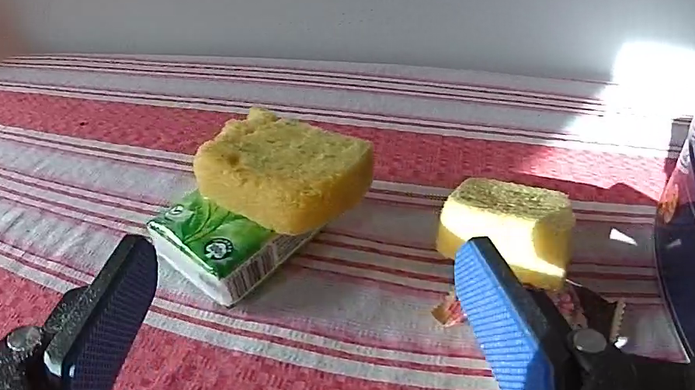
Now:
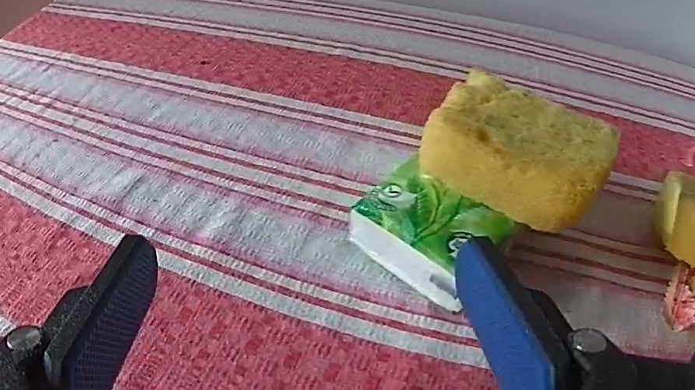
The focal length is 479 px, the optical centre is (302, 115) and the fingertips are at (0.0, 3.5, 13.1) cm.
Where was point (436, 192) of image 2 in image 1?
[209, 209]
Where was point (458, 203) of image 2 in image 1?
[224, 217]
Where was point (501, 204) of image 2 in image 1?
[251, 214]
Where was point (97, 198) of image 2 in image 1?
out of view
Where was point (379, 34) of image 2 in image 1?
[230, 87]
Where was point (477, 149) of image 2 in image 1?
[224, 170]
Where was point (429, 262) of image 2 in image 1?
[195, 263]
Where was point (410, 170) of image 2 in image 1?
[197, 194]
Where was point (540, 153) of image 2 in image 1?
[278, 169]
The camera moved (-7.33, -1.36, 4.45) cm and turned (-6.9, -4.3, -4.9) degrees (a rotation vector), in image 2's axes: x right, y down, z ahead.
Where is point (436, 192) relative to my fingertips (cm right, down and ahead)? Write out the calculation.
In image 1: (209, 209)
Lens distortion: small
Without the rotation = (209, 209) rotated by (6.9, 4.3, 4.9) degrees = (242, 143)
Shift in x = 242 - 436 = -194 px
Pixels from centre = 242 - 302 = -60 px
Depth = (focal length * move right - pixels from centre * move ahead) / shift = (479 * (-7.33) - (-60) * 4.45) / (-194) = (-3511.07 - (-267)) / (-194) = -3244.07 / (-194) = 16.7 cm
Right of the camera ≈ 4.9 cm
Down from the camera ≈ 2.8 cm
Offset = (right, down, depth) - fingertips = (4.9, 2.8, 16.7) - (0.0, 3.5, 13.1) = (4.9, -0.7, 3.6) cm
Between the fingers? no
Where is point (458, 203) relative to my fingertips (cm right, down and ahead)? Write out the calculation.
In image 1: (224, 217)
Lens distortion: small
Without the rotation = (224, 217) rotated by (6.9, 4.3, 4.9) degrees = (256, 152)
Shift in x = 256 - 458 = -202 px
Pixels from centre = 256 - 302 = -46 px
Depth = (focal length * move right - pixels from centre * move ahead) / shift = (479 * (-7.33) - (-46) * 4.45) / (-202) = (-3511.07 - (-204.7)) / (-202) = -3306.37 / (-202) = 16.4 cm
Right of the camera ≈ 5.6 cm
Down from the camera ≈ 3.2 cm
Offset = (right, down, depth) - fingertips = (5.6, 3.2, 16.4) - (0.0, 3.5, 13.1) = (5.6, -0.3, 3.3) cm
Between the fingers? no
